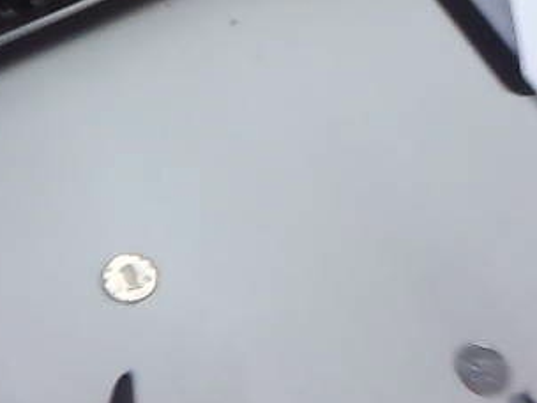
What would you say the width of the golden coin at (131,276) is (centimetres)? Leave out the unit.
1.9
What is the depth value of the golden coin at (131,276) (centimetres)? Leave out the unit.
27.3
